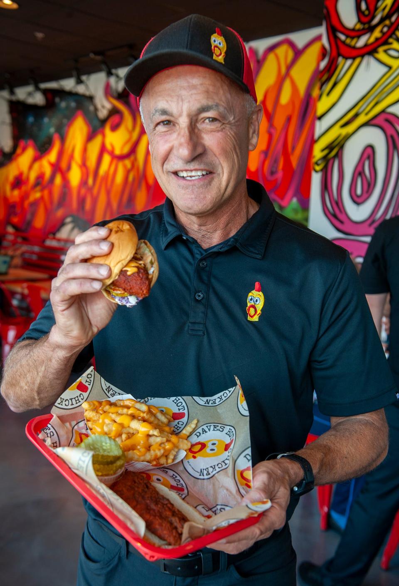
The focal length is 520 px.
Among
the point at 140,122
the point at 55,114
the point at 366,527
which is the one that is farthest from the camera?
the point at 55,114

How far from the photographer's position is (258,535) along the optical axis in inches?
41.1

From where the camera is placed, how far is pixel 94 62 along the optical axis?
786 centimetres

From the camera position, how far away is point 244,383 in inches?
57.2

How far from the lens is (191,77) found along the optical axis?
143cm

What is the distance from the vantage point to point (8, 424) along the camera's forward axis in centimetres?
516

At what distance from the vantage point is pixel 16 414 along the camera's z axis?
529 centimetres

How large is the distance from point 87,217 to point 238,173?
7.93 meters

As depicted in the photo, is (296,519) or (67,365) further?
(296,519)

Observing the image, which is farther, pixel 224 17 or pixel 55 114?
pixel 55 114

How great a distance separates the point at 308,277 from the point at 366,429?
46 centimetres

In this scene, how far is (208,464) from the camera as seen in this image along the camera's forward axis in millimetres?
1307

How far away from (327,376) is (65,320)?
2.45ft

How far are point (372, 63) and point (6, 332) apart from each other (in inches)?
194

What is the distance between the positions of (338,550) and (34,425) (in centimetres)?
226

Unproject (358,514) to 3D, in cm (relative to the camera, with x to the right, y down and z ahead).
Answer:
(88, 123, 288)

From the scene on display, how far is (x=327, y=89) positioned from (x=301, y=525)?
12.4 ft

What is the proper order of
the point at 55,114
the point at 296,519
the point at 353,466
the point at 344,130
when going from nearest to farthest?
1. the point at 353,466
2. the point at 296,519
3. the point at 344,130
4. the point at 55,114

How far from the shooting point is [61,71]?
868 centimetres

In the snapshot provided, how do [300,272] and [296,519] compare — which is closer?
[300,272]

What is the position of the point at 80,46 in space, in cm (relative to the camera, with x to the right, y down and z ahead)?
(-161, -334, 705)

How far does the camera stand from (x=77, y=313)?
1324 millimetres

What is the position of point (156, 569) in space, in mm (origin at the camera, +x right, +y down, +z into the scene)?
(-112, 717, 1352)
